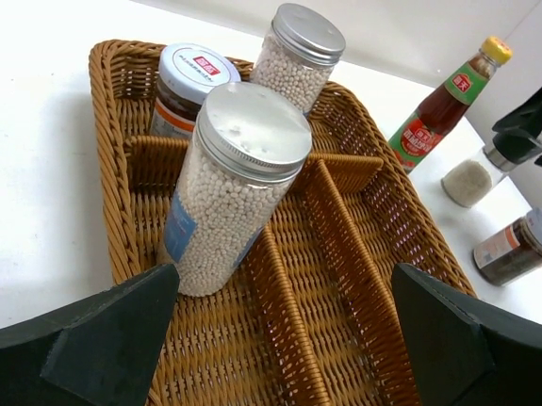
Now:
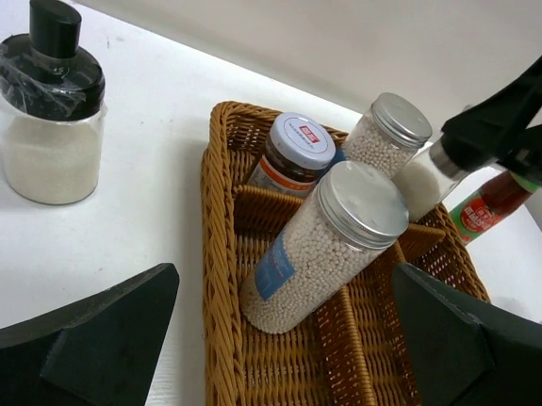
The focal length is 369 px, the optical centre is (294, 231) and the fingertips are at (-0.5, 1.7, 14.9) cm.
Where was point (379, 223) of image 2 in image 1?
[272, 151]
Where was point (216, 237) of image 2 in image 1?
[105, 201]
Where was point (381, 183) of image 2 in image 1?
[274, 103]
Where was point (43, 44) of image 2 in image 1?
out of view
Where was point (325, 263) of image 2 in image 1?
[223, 208]
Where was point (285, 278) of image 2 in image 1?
[188, 233]
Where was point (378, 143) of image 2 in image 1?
[286, 65]
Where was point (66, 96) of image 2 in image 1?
out of view
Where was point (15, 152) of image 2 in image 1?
out of view
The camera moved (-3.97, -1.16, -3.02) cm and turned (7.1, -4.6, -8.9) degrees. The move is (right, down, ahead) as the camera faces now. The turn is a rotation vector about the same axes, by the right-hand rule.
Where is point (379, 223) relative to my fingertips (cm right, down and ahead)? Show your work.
In image 1: (272, 151)
Lens distortion: small
Without the rotation = (272, 151) rotated by (-7.1, 4.6, 8.9) degrees = (311, 198)
Parallax in x = 311 - 379 = -68 px
Pixels from centre = 311 - 294 = 17 px
Depth = (focal length * move right - pixels from centre * move ahead) / parallax = (369 * (-3.97) - 17 * (-3.02)) / (-68) = (-1464.93 - (-51.34)) / (-68) = -1413.59 / (-68) = 20.8 cm
Right of the camera = (x - centre x) * depth / focal length = (379 - 294) * 20.8 / 369 = 4.8 cm
Down from the camera = (y - centre y) * depth / focal length = (223 - 231) * 20.8 / 369 = -0.5 cm
Offset = (right, down, depth) - fingertips = (4.8, -0.5, 20.8) - (-0.5, 1.7, 14.9) = (5.3, -2.2, 5.9) cm
Between the fingers? no
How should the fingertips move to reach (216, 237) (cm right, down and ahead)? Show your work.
In image 1: (105, 201)
Lens distortion: small
Without the rotation = (105, 201) rotated by (-7.1, 4.6, 8.9) degrees = (145, 221)
Parallax in x = 145 - 216 = -71 px
Pixels from centre = 145 - 294 = -149 px
Depth = (focal length * move right - pixels from centre * move ahead) / parallax = (369 * (-3.97) - (-149) * (-3.02)) / (-71) = (-1464.93 - 449.98) / (-71) = -1914.91 / (-71) = 27.0 cm
Right of the camera = (x - centre x) * depth / focal length = (216 - 294) * 27.0 / 369 = -5.7 cm
Down from the camera = (y - centre y) * depth / focal length = (237 - 231) * 27.0 / 369 = 0.4 cm
Offset = (right, down, depth) - fingertips = (-5.7, 0.4, 27.0) - (-0.5, 1.7, 14.9) = (-5.2, -1.3, 12.1) cm
Between the fingers? no
